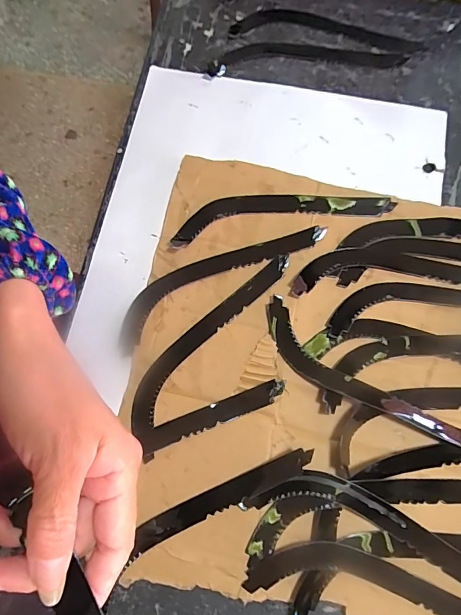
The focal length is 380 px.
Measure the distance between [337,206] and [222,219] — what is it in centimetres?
11.2

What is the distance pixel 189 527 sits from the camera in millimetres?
275

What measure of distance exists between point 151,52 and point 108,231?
0.23 metres

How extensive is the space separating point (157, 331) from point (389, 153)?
0.978 feet

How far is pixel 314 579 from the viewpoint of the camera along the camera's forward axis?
26.8 centimetres

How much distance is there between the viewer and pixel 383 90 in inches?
18.33

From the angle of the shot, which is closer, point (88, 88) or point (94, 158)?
point (94, 158)

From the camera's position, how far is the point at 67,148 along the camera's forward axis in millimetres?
1403

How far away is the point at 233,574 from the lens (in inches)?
10.46

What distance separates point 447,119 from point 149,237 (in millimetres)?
338

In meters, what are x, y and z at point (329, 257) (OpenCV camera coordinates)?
(0.090, -0.043, 0.374)

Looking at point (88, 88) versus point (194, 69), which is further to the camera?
point (88, 88)

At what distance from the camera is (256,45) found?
1.562 feet

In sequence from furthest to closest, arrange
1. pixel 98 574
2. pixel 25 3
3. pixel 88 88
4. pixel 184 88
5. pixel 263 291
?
pixel 25 3, pixel 88 88, pixel 184 88, pixel 263 291, pixel 98 574

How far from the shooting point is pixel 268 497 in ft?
0.93

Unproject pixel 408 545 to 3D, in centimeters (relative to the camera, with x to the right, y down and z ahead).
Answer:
(13.2, 17.8, 28.1)

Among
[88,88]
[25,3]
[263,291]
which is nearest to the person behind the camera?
[263,291]

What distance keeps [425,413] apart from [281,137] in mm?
299

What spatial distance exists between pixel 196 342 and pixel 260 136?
23.1 centimetres

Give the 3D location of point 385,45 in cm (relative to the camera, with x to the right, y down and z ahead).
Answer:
(16.8, -28.7, 48.7)

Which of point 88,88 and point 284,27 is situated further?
point 88,88

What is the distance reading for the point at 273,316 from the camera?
0.35m

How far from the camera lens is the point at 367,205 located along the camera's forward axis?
40.0cm
